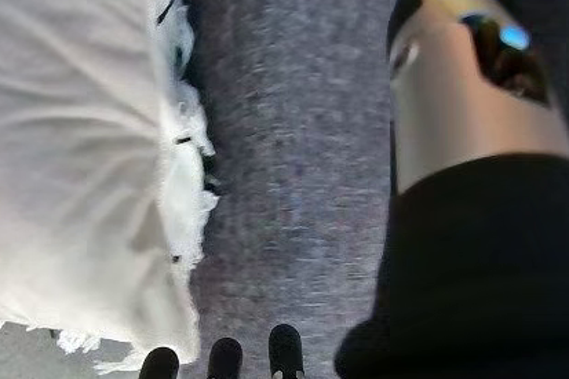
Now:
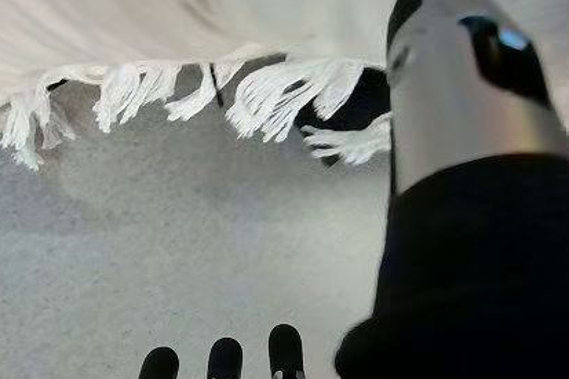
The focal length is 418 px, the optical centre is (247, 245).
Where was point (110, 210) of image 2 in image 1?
out of view
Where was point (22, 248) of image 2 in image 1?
out of view
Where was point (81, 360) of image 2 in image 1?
out of view
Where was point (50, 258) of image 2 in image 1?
out of view
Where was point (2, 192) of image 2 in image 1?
out of view
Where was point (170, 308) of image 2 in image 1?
out of view
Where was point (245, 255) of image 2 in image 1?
out of view
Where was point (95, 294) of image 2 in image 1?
out of view
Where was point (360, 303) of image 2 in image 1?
out of view
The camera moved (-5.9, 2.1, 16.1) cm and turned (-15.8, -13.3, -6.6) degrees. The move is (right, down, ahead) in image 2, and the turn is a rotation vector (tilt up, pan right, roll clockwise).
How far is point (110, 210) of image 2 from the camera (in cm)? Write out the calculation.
Same point in image 1: out of view, so can't triangulate
Depth by eye ≈ 35.4 cm
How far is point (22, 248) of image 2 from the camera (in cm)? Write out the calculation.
Same point in image 1: out of view, so can't triangulate
Depth by eye ≈ 32.5 cm
